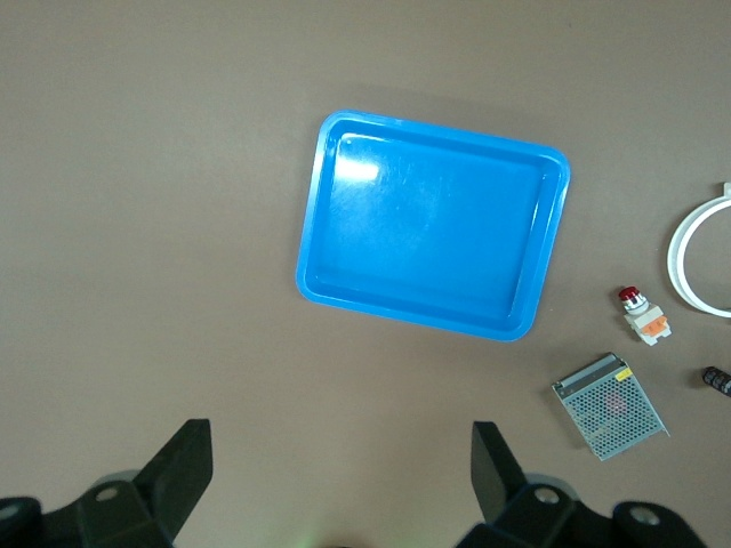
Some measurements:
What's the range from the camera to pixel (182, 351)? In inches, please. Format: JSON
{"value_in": 26.8}
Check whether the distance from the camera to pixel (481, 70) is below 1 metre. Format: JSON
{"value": true}
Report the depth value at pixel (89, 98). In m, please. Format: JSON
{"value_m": 0.630}
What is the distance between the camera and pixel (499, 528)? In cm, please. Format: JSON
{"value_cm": 8.8}
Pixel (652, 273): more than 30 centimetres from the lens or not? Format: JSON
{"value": true}
